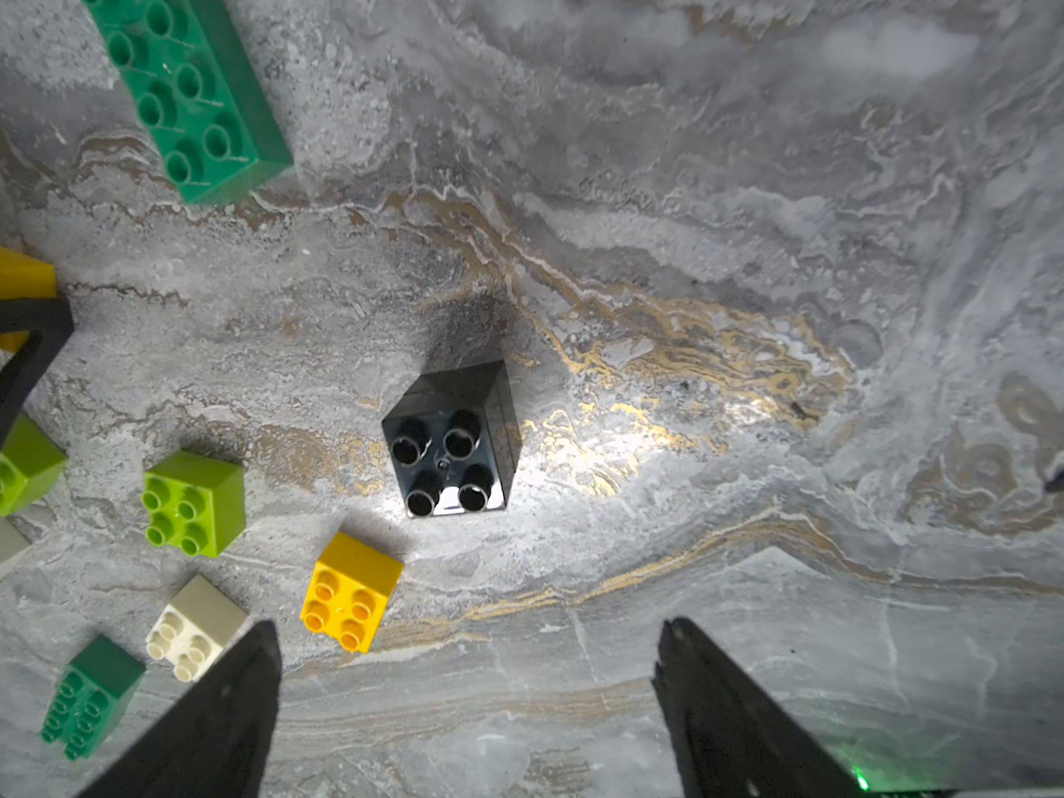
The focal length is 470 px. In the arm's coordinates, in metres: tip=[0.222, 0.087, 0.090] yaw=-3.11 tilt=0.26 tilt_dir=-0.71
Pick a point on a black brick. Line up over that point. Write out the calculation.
Black brick: at (453, 452)
Going straight down, the gripper lands at: (524, 459)
Gap right in the picture ≈ -0.016 m
Gap up in the picture ≈ 0.021 m
Picture right, in the arm's axes = (cos(yaw), sin(yaw)) = (cos(-3.11), sin(-3.11)) = (-1.000, -0.032)
Picture up, in the arm's axes = (-sin(yaw), cos(yaw)) = (0.032, -1.000)
Move = gap right · picture right + gap up · picture up = -0.016 · (-1.000, -0.032) + 0.021 · (0.032, -1.000) = (0.017, -0.020) m
Goal = tip + move = (0.222, 0.087) + (0.017, -0.020) = (0.239, 0.067) m
Distance to move = √(0.017² + (-0.020)²) = 0.026 m
Lined up before moving (within 0.02 m)? 0.026 ≥ 0.02, so no
